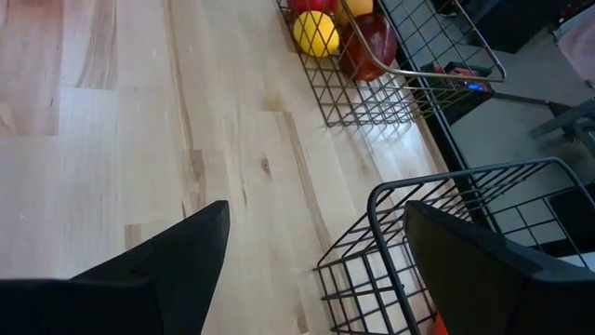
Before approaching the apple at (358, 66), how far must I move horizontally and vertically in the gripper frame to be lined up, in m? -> Right: 0.07 m and up: 0.04 m.
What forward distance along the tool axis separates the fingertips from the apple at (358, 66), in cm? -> ~32 cm.
